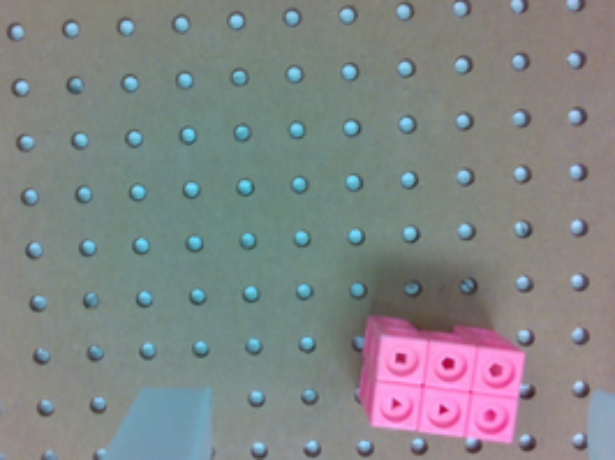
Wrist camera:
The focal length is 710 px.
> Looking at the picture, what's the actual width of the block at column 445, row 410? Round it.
2 cm
